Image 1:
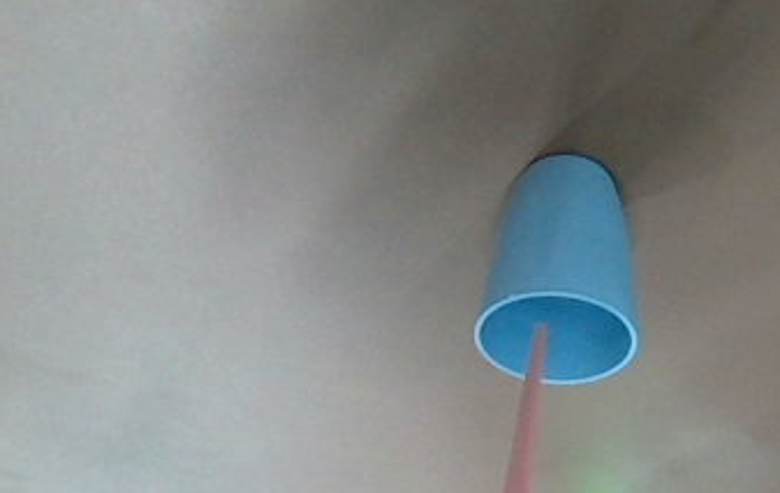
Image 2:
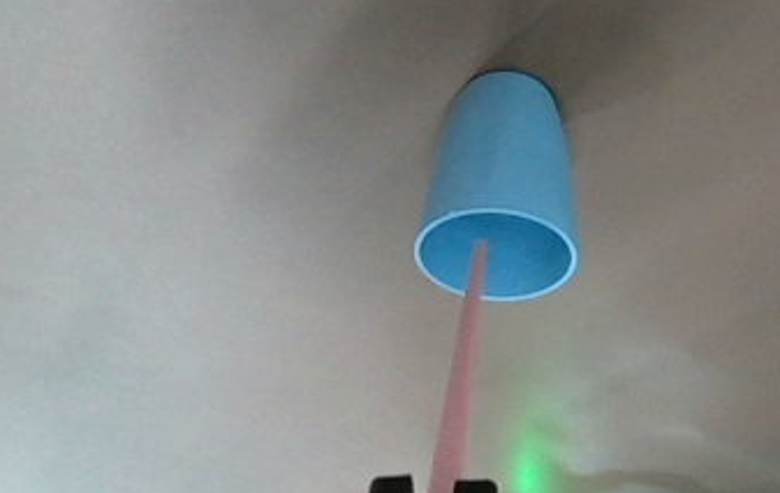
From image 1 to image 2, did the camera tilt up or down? down
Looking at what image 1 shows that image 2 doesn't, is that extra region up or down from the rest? up
